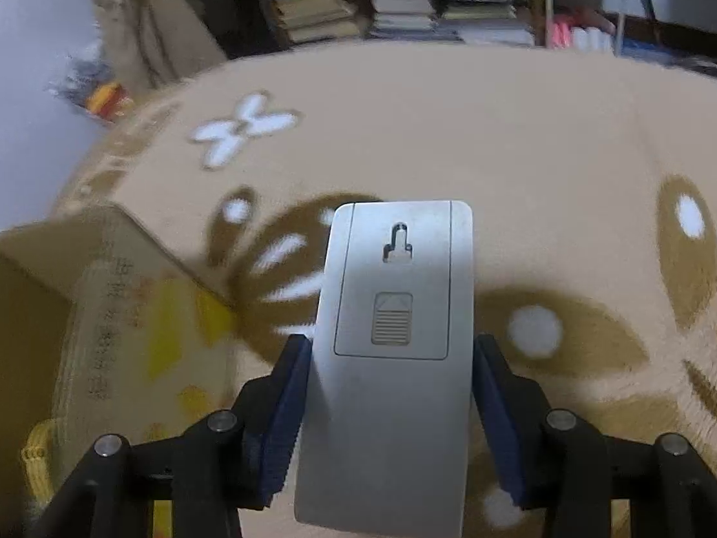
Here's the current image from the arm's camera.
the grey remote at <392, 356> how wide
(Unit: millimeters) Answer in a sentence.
The real width of the grey remote at <392, 356> is roughly 46 mm.

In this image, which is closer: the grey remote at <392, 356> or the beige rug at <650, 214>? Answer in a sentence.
In the depth comparison of the grey remote at <392, 356> and the beige rug at <650, 214>, the closer one is the grey remote.

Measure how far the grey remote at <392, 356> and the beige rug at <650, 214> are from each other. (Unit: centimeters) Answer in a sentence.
The segment joining the grey remote at <392, 356> and the beige rug at <650, 214> has a length of 17.9 cm.

